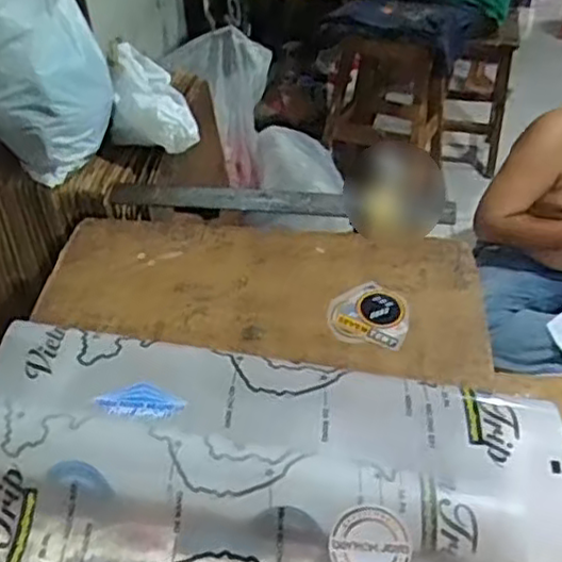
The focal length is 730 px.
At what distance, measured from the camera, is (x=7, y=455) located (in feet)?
2.408

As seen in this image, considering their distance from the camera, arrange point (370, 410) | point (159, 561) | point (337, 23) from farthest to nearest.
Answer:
point (337, 23)
point (370, 410)
point (159, 561)

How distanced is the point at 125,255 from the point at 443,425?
0.493m

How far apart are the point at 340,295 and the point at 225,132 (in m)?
1.117

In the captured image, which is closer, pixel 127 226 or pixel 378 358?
pixel 378 358

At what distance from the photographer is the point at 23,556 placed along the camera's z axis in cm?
68.7

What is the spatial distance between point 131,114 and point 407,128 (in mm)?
1473

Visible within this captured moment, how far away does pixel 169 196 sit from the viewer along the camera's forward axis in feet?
3.470

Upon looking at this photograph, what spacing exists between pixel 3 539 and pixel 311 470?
301 mm

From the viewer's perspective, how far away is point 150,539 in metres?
0.706

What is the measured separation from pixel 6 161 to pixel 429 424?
0.890 m

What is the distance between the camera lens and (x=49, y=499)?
2.390 feet

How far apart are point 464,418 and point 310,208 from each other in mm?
404

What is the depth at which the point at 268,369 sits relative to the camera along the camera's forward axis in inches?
31.00

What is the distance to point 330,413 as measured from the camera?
2.478ft

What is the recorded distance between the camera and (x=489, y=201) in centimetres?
201.2

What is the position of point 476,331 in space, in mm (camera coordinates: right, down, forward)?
(236, 61, 896)

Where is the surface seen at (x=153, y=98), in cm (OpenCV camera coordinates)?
(-22.0, -31.6, 124.9)

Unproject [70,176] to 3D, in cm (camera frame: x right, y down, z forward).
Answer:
(-35.0, -17.5, 120.2)

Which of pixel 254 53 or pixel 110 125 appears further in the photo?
pixel 254 53

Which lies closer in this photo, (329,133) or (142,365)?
(142,365)

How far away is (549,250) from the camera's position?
2.056 meters

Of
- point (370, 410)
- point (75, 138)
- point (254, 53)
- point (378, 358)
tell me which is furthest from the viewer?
point (254, 53)
